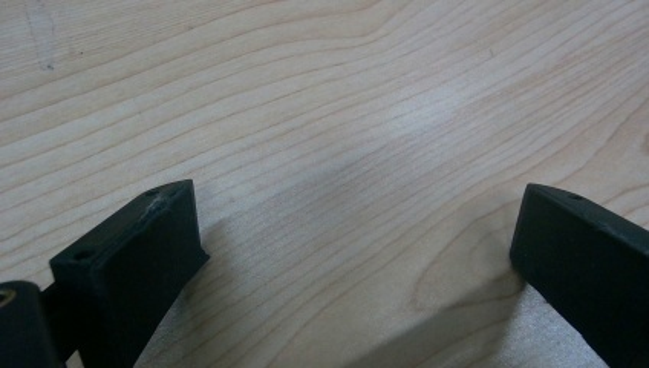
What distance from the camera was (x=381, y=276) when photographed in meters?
0.094

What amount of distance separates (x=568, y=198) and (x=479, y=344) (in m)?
0.043

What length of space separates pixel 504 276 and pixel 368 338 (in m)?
0.043

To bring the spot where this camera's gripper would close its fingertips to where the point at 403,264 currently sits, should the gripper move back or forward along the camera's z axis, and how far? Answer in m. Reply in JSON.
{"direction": "back", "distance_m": 0.018}

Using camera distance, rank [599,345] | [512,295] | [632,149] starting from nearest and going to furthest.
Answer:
1. [599,345]
2. [512,295]
3. [632,149]

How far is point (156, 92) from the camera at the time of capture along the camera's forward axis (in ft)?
0.398

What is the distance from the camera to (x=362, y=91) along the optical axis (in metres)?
0.122

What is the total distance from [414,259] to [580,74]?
101 mm

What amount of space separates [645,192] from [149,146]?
0.534 feet

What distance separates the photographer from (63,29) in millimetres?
135

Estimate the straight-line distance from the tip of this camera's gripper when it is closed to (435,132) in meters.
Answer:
0.038

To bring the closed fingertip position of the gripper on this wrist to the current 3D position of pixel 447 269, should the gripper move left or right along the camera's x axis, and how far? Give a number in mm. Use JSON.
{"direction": "right", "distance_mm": 26}

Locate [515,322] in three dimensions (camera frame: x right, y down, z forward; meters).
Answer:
(0.051, 0.037, 0.089)

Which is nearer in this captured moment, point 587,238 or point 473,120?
point 587,238

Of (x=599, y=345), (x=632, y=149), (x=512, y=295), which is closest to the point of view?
(x=599, y=345)

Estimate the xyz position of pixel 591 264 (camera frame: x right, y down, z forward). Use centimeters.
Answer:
(5.2, 1.6, 6.5)

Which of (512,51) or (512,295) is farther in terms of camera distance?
(512,51)

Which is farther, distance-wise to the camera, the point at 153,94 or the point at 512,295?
the point at 153,94

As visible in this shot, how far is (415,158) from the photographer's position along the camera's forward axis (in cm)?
11.0

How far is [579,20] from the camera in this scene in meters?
0.139

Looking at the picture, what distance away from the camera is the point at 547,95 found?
0.122 meters

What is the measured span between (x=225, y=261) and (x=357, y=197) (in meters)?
0.044

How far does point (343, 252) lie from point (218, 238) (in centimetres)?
3.7

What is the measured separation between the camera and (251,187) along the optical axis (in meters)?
0.106

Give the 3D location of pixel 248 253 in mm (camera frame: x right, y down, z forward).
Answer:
(-22, 20, 97)

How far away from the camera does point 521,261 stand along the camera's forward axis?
0.090 m

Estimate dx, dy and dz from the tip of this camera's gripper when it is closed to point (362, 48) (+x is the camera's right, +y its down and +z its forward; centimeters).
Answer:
(0.5, -6.1, 1.7)
